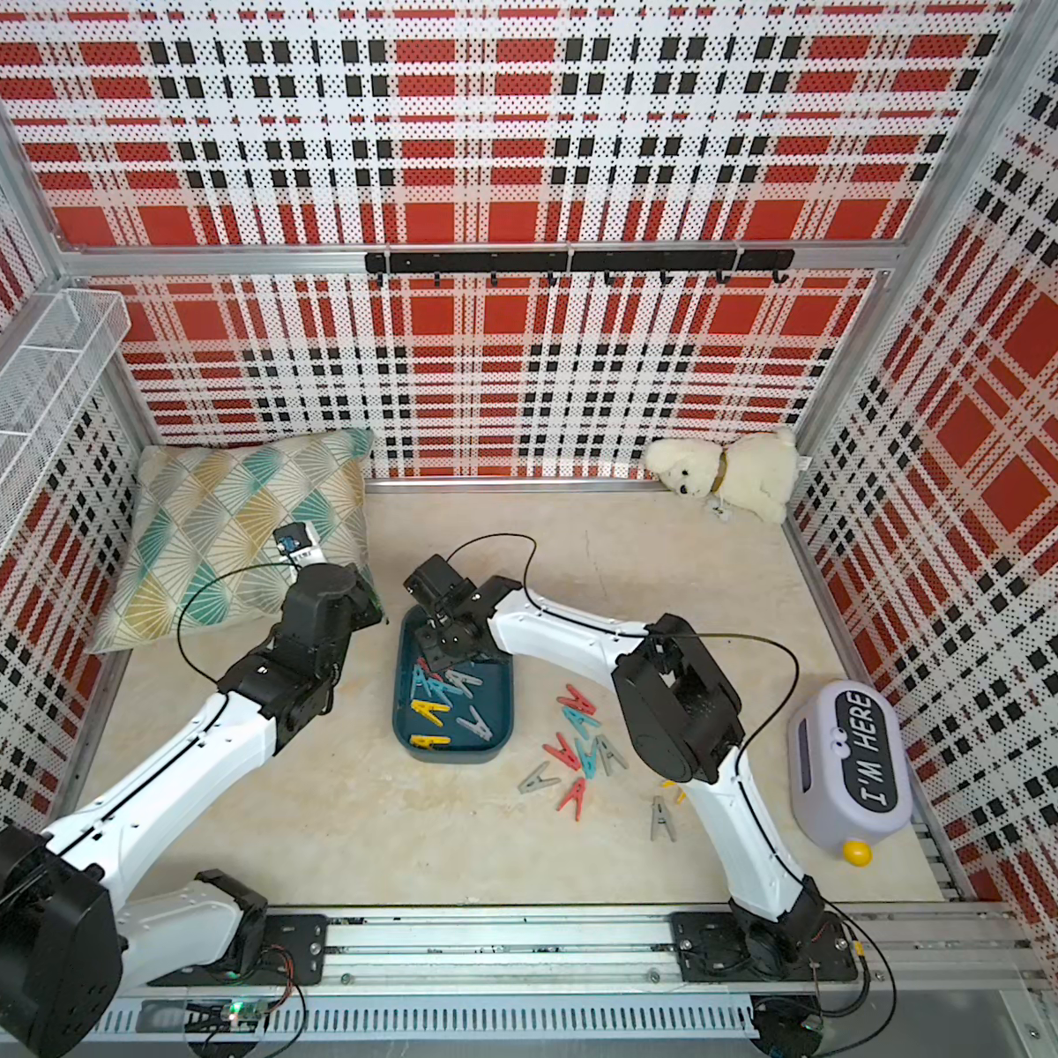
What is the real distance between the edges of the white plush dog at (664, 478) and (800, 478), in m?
0.228
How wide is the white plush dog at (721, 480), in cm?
14.3
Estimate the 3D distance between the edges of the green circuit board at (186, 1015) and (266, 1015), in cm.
11.0
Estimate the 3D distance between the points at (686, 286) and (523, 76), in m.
0.382
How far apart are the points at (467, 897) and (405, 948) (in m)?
0.091
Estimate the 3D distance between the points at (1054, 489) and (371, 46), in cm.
91.6
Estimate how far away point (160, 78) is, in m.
0.763
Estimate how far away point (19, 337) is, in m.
0.820
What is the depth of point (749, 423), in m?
1.190
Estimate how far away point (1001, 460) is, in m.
0.787
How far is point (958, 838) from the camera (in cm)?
86.0
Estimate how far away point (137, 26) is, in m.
0.725
